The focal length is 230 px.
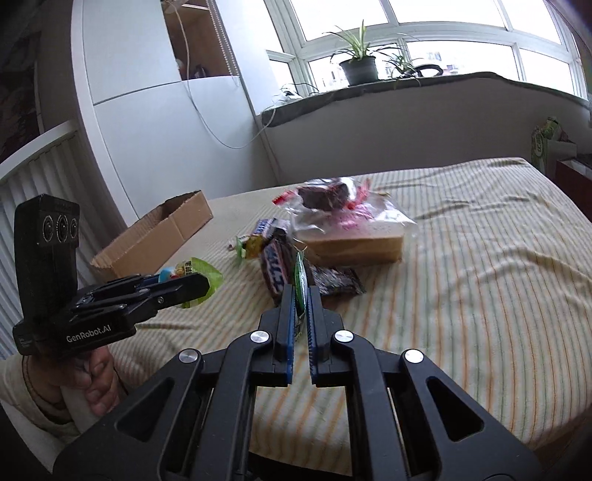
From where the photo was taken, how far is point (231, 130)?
0.744 metres

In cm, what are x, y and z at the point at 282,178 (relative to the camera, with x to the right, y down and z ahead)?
(-6.6, -24.3, 97.6)

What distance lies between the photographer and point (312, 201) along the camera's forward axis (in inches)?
8.13

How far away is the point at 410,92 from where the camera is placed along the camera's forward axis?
0.576 metres

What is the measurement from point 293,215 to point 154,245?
0.864ft

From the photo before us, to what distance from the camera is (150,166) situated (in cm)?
47.9

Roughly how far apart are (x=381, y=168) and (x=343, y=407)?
79.5cm

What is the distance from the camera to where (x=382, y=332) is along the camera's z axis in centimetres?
14.1

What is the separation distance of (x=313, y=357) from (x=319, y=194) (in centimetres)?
14.9

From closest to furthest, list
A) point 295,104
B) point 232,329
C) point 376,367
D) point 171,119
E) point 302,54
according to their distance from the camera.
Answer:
point 376,367, point 232,329, point 171,119, point 295,104, point 302,54

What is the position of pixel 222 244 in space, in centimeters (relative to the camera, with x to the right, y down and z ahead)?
(-11.6, 1.7, 34.0)

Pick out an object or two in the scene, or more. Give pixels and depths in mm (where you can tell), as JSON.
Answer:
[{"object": "open cardboard box", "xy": [155, 237], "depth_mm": 330}, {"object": "striped tablecloth", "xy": [481, 259], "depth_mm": 154}, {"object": "thin green snack packet", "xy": [300, 279]}]

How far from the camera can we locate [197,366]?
0.200 ft

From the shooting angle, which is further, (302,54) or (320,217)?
(302,54)

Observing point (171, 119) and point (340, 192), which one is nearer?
point (340, 192)

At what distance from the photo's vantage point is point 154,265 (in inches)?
12.86

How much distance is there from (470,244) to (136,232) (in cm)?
60.2

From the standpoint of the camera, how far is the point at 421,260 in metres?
0.185
